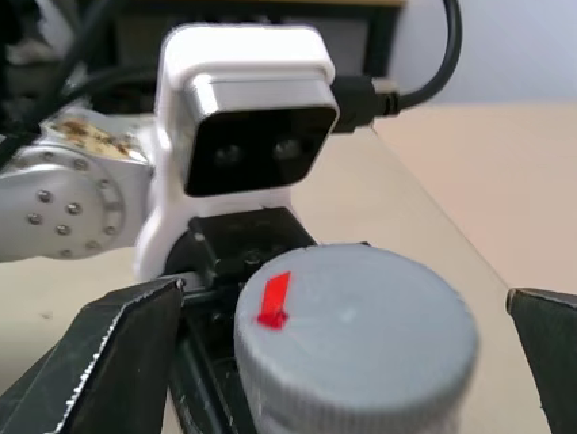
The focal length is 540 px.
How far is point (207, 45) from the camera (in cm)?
14.1
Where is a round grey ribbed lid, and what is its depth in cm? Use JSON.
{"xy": [374, 349], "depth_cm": 9.5}
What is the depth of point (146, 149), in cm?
22.0
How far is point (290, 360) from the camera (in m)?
0.09
